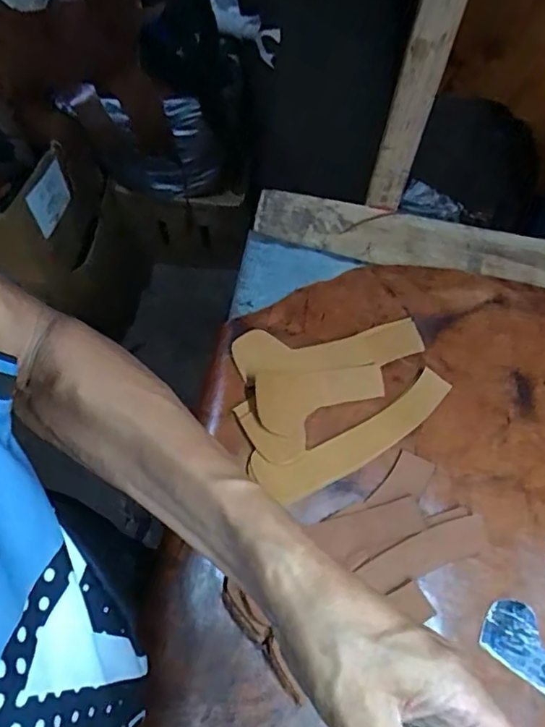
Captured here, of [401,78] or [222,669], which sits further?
[401,78]

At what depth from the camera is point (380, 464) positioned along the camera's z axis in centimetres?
51.5

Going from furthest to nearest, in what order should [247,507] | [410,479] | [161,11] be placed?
[161,11]
[410,479]
[247,507]

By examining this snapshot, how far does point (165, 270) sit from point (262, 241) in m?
1.220

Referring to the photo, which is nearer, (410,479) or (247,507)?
(247,507)

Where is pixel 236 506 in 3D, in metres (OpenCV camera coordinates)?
(-0.017, 0.070, 0.270)

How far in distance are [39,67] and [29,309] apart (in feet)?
4.238

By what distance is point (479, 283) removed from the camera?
2.011ft

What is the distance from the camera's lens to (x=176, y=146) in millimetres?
1320

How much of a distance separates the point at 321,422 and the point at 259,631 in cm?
19.0

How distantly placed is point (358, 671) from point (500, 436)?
367 millimetres

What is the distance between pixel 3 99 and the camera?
1.394 m

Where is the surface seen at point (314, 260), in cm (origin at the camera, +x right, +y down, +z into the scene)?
(4.6, -11.0, 61.1)

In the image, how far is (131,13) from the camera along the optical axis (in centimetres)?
125.7

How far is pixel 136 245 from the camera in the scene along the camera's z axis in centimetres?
158.3

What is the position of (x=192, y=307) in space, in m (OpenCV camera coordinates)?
(-0.255, -0.179, 1.818)

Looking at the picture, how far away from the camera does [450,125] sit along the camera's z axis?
1.287m

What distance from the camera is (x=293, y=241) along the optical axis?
629 millimetres

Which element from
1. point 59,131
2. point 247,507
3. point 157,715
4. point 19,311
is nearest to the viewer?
point 247,507

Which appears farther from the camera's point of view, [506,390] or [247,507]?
[506,390]

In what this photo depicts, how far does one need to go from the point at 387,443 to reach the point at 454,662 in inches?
11.70

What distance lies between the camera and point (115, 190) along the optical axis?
146.5cm

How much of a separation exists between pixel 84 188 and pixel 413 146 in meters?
1.057
